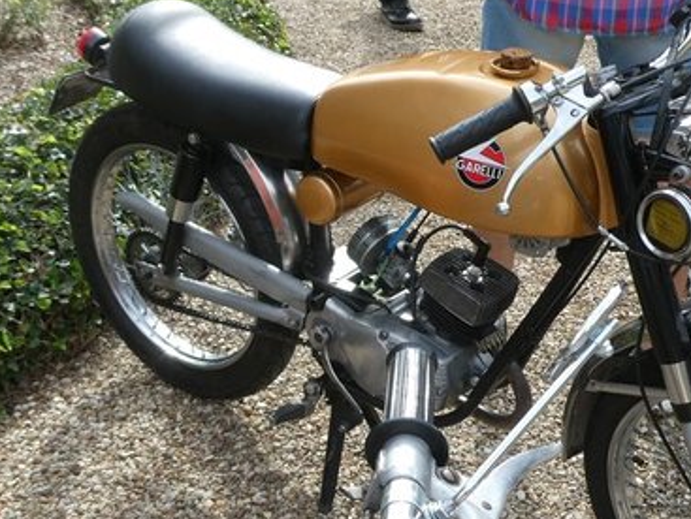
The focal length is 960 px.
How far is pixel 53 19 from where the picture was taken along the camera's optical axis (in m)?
5.58

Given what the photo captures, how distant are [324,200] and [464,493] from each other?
0.95 metres

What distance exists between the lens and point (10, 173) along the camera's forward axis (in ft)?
11.3

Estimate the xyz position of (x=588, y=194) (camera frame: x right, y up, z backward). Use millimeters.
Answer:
(439, 114, -1788)

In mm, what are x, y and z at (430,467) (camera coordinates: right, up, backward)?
(122, -300, -1369)

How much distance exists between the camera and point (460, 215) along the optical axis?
186 centimetres

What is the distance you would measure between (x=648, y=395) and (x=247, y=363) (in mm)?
1205

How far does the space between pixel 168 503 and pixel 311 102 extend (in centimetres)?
119

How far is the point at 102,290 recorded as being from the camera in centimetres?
305

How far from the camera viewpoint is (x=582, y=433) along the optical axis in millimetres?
2072

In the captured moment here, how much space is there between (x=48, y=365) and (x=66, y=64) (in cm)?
224

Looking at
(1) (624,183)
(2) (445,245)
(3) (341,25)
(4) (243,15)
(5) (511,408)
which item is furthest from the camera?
(3) (341,25)

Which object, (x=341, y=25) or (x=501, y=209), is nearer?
(x=501, y=209)

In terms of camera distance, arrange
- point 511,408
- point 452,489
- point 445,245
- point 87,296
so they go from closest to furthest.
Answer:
point 452,489 → point 511,408 → point 87,296 → point 445,245

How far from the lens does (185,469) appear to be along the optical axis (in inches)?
107

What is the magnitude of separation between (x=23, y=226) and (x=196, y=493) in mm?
1169

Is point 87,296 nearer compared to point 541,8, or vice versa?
point 541,8

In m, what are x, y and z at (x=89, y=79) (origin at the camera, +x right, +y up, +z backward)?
(-0.70, 0.49, -2.67)

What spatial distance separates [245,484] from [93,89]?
46.7 inches

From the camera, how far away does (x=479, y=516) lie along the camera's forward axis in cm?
137

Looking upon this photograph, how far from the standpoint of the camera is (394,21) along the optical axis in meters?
5.88

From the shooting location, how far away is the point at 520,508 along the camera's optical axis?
8.39 feet

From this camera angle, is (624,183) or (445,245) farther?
(445,245)
